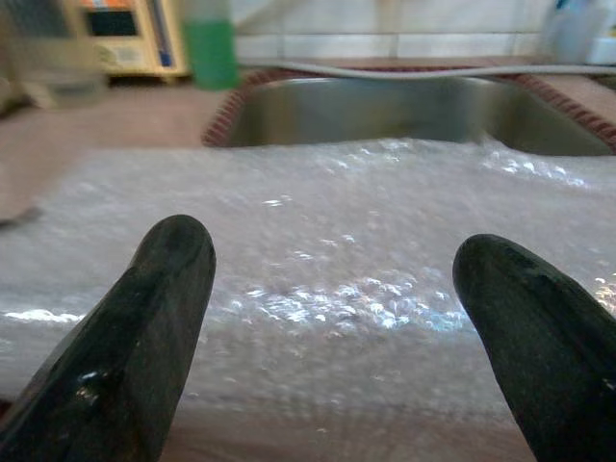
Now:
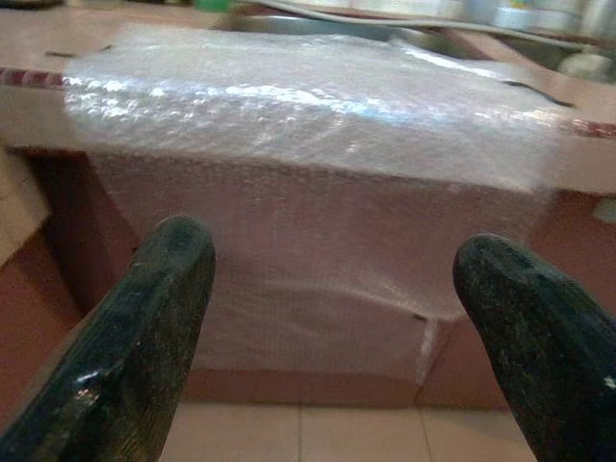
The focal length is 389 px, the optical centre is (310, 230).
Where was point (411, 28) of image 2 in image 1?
[477, 77]
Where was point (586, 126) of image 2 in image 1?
out of view
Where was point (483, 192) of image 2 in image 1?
out of view
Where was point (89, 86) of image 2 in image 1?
out of view
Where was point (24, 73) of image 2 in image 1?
out of view
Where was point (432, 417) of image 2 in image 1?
out of view
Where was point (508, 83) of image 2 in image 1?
out of view
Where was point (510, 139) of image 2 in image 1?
out of view
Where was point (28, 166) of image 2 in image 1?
out of view
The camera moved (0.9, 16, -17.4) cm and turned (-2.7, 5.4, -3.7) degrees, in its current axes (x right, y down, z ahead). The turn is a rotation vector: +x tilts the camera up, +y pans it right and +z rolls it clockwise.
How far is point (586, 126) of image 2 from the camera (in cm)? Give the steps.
In image 1: out of view, so can't triangulate
Estimated depth ≈ 39.0 cm
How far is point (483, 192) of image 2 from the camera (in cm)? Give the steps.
In image 1: out of view, so can't triangulate
Estimated depth ≈ 40.1 cm
